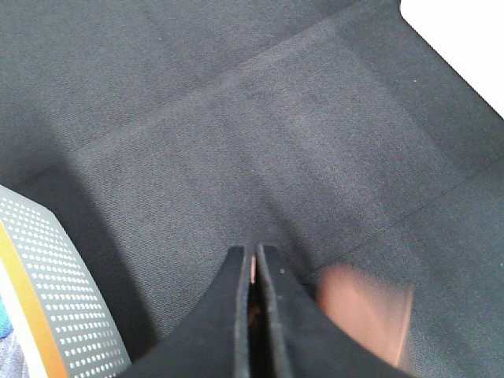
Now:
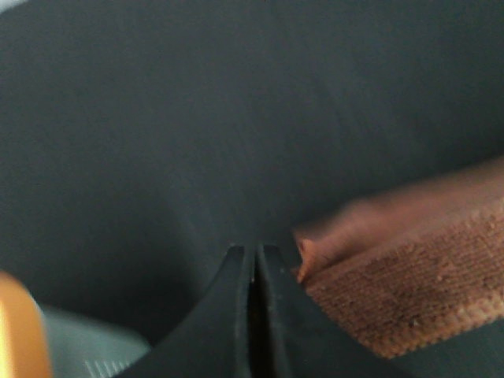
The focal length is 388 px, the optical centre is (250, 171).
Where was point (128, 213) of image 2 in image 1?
[34, 164]
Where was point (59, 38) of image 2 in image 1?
out of view
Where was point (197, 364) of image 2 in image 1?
on the gripper
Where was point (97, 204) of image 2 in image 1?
[10, 163]
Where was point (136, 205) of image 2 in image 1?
[39, 158]
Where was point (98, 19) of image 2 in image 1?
out of view
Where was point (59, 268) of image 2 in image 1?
out of view
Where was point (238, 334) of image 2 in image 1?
on the gripper
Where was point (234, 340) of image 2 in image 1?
on the gripper
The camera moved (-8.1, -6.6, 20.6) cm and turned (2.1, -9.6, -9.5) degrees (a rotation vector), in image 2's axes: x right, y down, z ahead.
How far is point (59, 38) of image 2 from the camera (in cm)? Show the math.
In image 1: out of view, so can't triangulate
Depth by eye ≈ 46.1 cm
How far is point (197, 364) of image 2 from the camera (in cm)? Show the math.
In image 1: it moves with the camera, so can't triangulate
Depth by eye ≈ 6.2 cm
